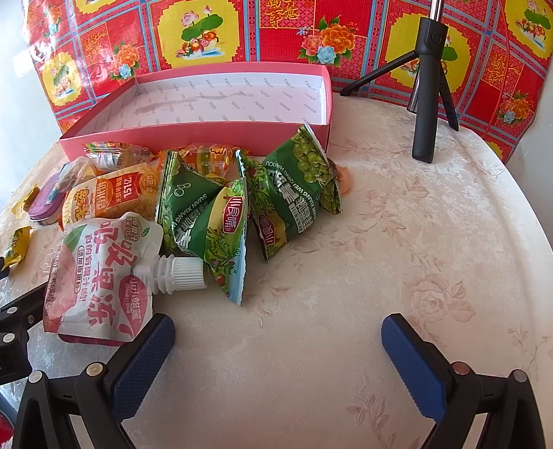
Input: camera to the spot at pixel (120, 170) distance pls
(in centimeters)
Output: 14.6 centimeters
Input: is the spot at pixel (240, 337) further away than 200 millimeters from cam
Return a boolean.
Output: false
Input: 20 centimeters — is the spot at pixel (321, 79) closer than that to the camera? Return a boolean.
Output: false
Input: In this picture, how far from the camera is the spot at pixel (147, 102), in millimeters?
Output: 275 millimeters
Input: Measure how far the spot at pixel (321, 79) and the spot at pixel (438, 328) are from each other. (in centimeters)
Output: 29.5 centimeters
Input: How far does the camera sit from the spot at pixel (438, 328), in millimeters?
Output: 103 millimeters
